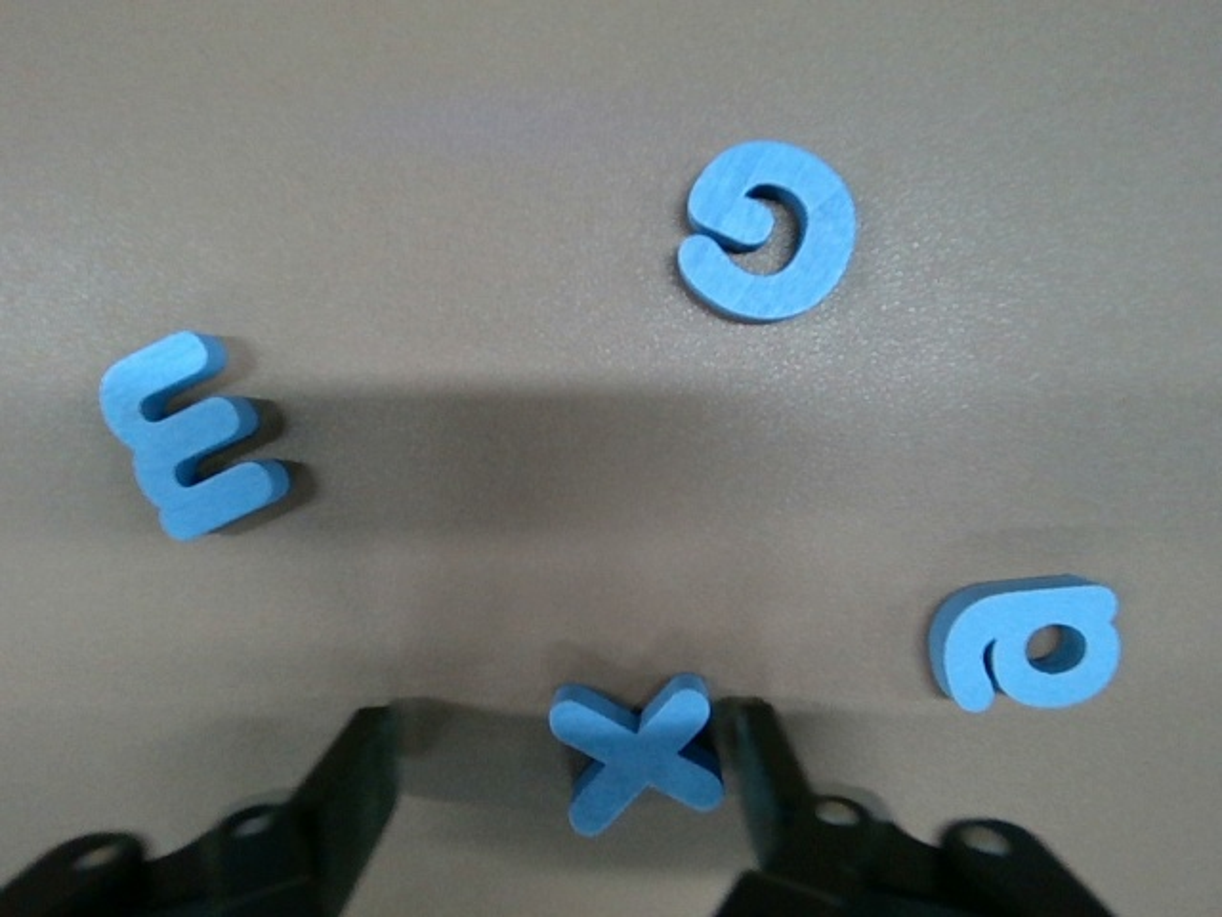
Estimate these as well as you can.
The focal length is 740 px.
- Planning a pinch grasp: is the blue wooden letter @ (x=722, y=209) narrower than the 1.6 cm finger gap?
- No.
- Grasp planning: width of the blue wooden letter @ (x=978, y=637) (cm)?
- 2.4 cm.
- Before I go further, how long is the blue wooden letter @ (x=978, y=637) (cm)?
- 3.4 cm.
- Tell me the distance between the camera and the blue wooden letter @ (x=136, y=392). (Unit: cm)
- 13.9 cm.
